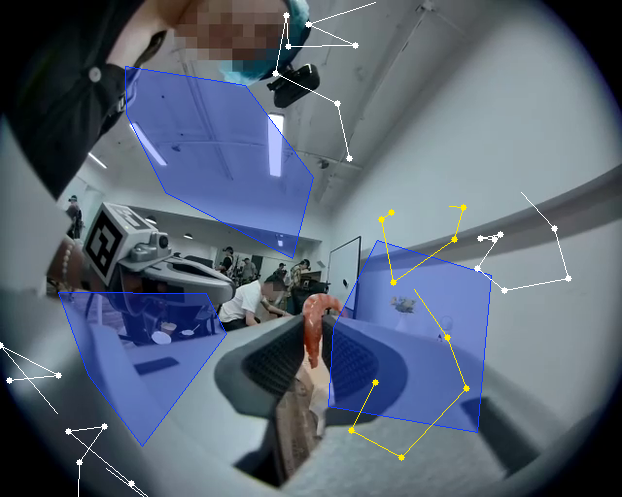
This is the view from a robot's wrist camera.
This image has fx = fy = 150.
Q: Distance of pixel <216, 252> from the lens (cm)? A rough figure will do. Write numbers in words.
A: Five hundred six centimetres
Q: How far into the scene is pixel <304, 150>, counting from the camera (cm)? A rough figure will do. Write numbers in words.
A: Two hundred thirty-six centimetres
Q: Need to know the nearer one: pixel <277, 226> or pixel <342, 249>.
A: Pixel <342, 249>
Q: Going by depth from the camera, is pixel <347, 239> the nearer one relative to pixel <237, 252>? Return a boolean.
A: True
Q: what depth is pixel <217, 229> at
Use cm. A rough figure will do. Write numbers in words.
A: Five hundred thirteen centimetres
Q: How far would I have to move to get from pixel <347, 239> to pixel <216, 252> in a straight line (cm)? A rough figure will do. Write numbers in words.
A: Five hundred two centimetres
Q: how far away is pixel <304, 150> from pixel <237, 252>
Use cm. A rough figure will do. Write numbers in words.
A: Four hundred twenty-six centimetres
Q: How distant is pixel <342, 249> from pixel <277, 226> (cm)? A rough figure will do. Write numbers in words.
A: One hundred ninety-two centimetres
